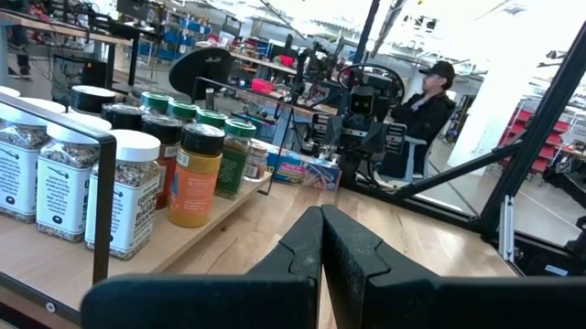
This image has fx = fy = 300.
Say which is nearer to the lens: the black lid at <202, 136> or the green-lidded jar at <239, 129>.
The black lid
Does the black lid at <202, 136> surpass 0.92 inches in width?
Yes
